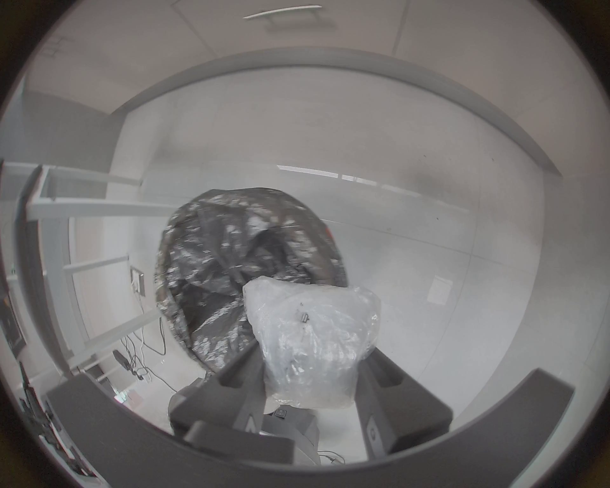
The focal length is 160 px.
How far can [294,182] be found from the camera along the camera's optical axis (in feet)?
1.24

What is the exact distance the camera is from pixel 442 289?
349 mm

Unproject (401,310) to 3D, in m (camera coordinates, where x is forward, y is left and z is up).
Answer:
(0.369, -0.249, -0.172)

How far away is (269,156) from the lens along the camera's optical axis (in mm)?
381

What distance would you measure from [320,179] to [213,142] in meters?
0.35

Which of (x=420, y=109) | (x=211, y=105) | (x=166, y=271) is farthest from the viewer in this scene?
(x=211, y=105)

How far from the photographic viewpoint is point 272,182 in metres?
0.39

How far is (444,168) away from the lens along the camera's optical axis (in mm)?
321

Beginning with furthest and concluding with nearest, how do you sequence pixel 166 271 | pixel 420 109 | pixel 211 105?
1. pixel 211 105
2. pixel 420 109
3. pixel 166 271

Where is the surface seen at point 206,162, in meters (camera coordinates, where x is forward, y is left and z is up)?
(0.409, 0.287, 0.237)

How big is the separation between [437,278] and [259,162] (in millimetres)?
546

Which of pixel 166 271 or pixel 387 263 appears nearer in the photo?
pixel 166 271

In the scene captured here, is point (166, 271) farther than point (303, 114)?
No

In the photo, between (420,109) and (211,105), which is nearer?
(420,109)

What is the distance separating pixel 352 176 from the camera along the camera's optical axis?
35.9 cm

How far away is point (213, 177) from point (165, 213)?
9.01 inches

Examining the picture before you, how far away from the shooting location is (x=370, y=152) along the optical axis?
34.7 centimetres

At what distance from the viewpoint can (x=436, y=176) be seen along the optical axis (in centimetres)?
32.8

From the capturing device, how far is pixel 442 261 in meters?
0.34

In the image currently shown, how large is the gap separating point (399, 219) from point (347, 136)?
23.6 cm

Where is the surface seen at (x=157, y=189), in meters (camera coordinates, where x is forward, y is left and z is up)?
(0.448, 0.529, 0.196)

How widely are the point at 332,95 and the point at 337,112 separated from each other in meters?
0.06

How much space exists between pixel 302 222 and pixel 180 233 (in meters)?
0.16
